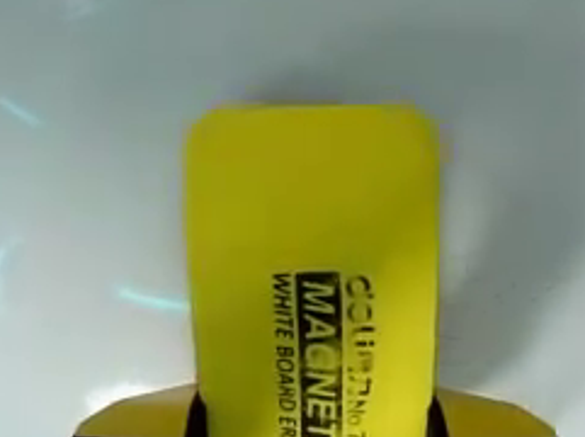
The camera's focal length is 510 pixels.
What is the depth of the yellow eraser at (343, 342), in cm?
9.4
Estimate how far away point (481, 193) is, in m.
0.12
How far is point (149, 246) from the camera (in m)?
0.12
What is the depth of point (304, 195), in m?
0.09
